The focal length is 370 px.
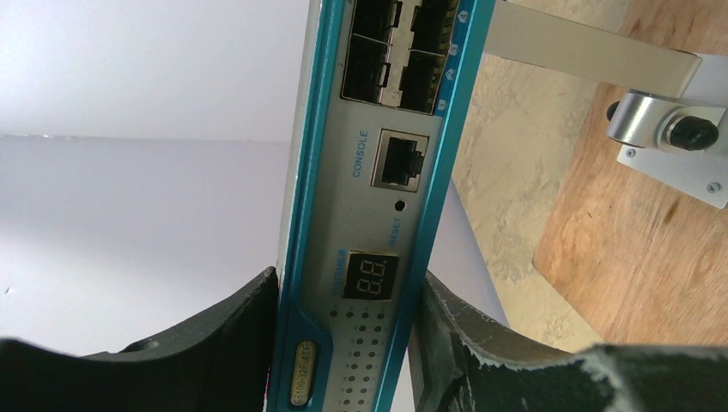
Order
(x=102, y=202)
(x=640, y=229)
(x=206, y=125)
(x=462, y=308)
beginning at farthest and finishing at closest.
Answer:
(x=206, y=125), (x=102, y=202), (x=640, y=229), (x=462, y=308)

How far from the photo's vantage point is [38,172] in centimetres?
61.1

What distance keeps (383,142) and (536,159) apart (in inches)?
17.56

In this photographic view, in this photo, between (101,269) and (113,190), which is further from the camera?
(113,190)

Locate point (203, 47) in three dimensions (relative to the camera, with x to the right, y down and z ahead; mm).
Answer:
(-255, -248, 562)

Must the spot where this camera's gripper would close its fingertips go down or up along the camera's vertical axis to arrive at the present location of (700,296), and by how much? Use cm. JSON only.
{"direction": "down", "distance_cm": 4.4}

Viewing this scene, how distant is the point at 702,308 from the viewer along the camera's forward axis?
284mm

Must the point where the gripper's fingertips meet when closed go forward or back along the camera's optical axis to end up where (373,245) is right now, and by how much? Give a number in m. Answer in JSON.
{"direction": "back", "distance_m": 0.042}

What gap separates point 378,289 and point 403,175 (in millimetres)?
36

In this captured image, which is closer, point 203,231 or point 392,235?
point 392,235

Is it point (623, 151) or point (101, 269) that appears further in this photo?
point (101, 269)

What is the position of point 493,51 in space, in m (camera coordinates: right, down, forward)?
(0.074, -0.094, 0.219)

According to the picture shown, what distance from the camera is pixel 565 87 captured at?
1.414 feet

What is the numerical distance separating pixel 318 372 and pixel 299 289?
0.102 feet

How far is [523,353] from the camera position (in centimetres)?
6.7

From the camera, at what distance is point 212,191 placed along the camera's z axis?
2.085 ft

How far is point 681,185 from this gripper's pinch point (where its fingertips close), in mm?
299

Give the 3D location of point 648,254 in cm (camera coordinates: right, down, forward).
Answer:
(24.9, 4.0, 32.6)

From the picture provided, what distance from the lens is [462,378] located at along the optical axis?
7.7cm

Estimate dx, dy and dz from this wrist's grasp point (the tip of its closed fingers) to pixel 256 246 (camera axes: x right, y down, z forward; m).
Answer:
(-0.171, 0.035, 0.435)

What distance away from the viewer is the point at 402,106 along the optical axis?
0.10 meters

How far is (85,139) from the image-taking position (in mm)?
660

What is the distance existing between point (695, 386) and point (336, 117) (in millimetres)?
81

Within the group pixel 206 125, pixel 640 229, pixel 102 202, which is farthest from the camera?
pixel 206 125

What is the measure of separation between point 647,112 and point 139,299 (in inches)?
23.82

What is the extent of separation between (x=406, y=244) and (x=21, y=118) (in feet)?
2.65

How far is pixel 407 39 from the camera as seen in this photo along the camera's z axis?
0.09 m
